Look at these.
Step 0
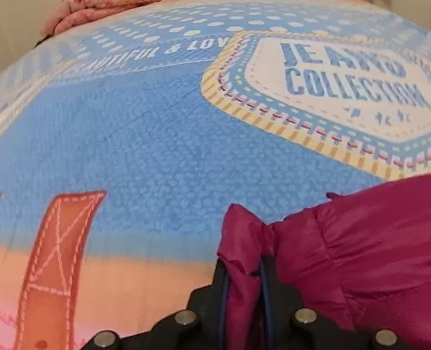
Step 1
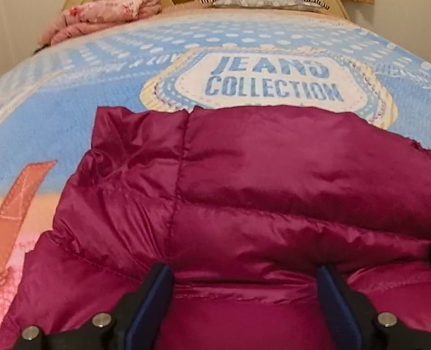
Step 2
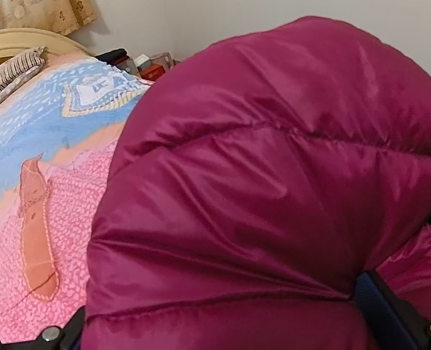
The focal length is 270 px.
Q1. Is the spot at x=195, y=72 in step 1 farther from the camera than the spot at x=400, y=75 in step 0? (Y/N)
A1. Y

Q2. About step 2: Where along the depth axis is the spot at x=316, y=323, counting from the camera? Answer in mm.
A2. 69mm

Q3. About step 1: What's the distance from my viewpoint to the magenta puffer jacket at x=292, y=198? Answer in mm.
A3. 103mm

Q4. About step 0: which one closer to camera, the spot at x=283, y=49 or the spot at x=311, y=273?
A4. the spot at x=311, y=273

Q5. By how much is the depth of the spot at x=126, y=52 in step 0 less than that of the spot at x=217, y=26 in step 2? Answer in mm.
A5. 899mm

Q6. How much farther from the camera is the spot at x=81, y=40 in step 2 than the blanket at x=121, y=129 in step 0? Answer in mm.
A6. 1219mm

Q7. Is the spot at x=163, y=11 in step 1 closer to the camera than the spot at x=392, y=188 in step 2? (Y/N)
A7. N

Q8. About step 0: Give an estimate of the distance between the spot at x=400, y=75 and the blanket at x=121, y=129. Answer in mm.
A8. 324mm

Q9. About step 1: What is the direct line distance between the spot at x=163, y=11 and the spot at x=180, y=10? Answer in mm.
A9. 128mm

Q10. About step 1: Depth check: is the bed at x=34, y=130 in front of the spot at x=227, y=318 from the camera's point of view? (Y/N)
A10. N

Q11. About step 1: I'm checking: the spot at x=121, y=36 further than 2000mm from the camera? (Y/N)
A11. N

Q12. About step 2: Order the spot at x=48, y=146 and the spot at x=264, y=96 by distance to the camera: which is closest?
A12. the spot at x=264, y=96

